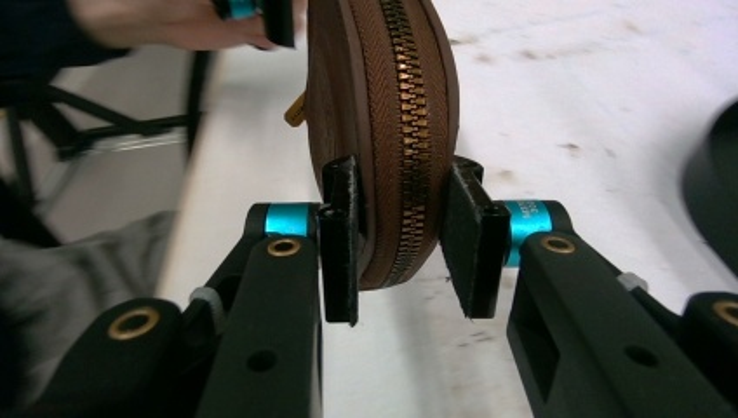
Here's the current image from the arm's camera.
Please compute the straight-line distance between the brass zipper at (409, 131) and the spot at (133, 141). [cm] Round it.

Just about 186 cm.

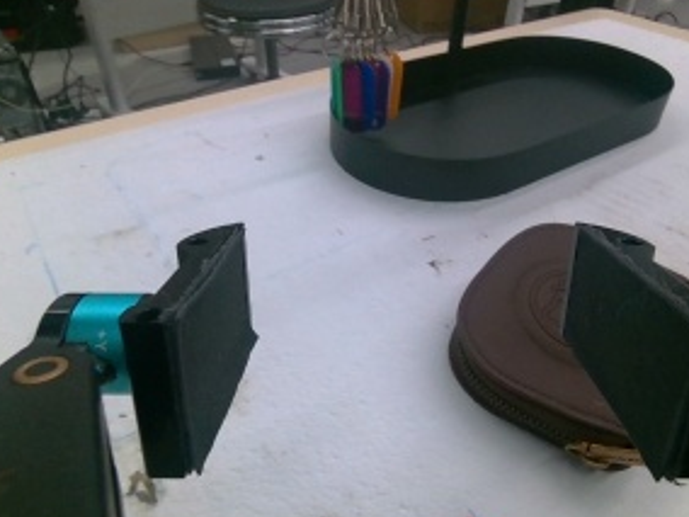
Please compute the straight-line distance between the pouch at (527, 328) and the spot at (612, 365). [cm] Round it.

Just about 12 cm.

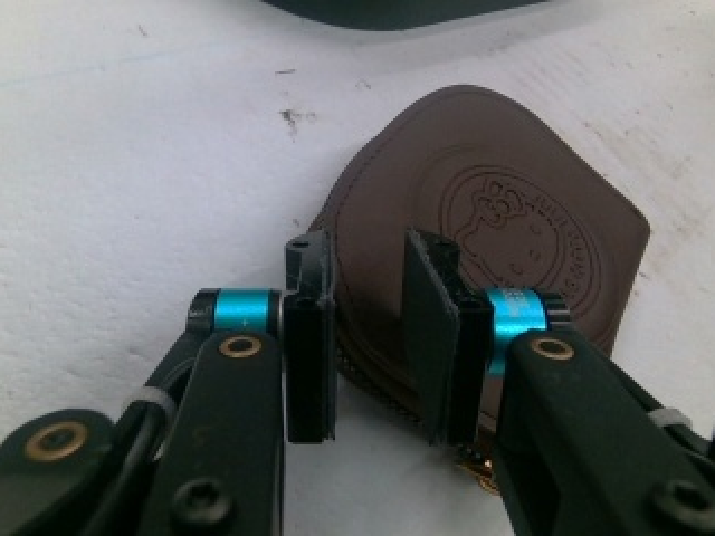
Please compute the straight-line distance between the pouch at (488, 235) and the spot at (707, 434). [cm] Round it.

Just about 10 cm.

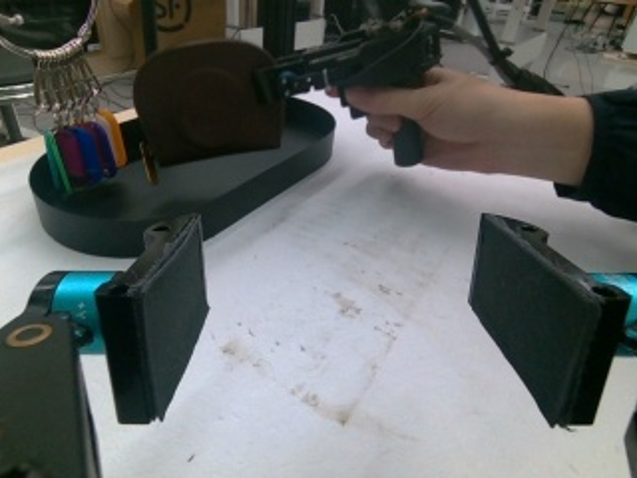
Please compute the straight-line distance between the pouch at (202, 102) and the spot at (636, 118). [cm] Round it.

Just about 29 cm.

